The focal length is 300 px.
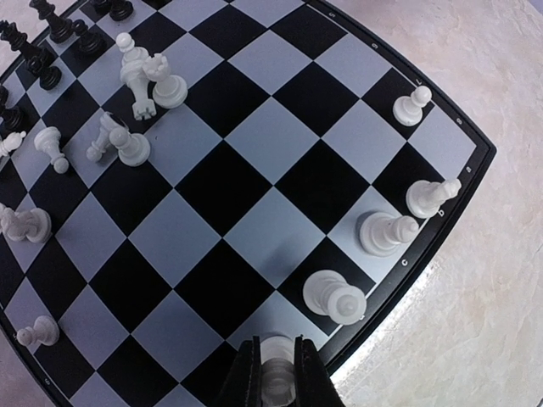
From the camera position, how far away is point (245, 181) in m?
0.131

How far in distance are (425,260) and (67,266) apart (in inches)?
6.82

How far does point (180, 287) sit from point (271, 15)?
15.1 cm

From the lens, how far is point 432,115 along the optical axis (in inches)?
5.51

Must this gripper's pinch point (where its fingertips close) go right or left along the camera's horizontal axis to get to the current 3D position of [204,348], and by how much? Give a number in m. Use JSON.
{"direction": "left", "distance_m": 0.031}

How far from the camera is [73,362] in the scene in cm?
11.4

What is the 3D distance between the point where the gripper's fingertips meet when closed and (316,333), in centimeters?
3.2

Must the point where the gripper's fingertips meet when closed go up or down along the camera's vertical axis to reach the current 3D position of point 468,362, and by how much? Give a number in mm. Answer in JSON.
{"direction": "down", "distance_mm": 43}

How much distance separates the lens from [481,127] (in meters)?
0.159

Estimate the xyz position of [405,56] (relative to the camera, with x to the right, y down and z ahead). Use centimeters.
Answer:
(8.6, -9.6, 16.5)

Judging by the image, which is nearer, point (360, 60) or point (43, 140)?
point (43, 140)

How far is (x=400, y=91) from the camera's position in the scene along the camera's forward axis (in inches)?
5.58

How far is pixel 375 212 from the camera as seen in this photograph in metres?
0.130

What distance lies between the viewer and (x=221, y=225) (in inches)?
5.01

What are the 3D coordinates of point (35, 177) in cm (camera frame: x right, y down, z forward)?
(-13.0, -1.5, 12.8)

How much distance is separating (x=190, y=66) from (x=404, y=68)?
0.381 feet

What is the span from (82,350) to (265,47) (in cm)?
18.2

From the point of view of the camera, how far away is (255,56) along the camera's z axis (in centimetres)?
14.2

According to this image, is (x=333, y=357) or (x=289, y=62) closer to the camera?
(x=333, y=357)

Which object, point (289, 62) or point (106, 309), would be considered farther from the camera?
point (289, 62)

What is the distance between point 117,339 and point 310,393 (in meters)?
0.100

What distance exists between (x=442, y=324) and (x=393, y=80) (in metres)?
0.135

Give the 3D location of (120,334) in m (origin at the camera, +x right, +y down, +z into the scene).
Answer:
(-0.071, 0.060, 0.118)

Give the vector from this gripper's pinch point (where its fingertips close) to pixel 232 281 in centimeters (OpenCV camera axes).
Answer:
(-1.8, -1.8, 2.9)

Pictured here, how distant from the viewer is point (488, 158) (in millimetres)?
137
